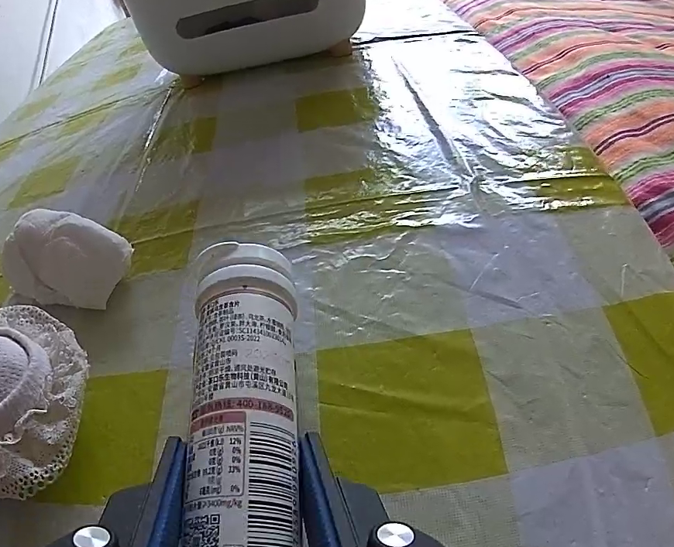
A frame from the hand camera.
Q1. How much distance lies between the spot at pixel (599, 261) and the spot at pixel (480, 222), point to point? (Unit: millimetres) Leave out the unit.
A1. 56

Q2. How much distance lies between the spot at pixel (78, 494) and the spot at pixel (437, 474), point to point? (Unit: millimetres) Leave out the unit.
A2. 120

Q3. How much distance lies between the spot at pixel (228, 316) and the spot at pixel (22, 245), point to point? (Unit: millimetres) Leave out the unit.
A3. 139

Q4. Depth estimate for the spot at pixel (480, 222), please. (Unit: millimetres) Leave out the unit.
A4. 207

Q5. How far does the spot at pixel (78, 494) lie from the point of view of this shot? (Unit: millimetres) Leave out the unit.
A5. 134

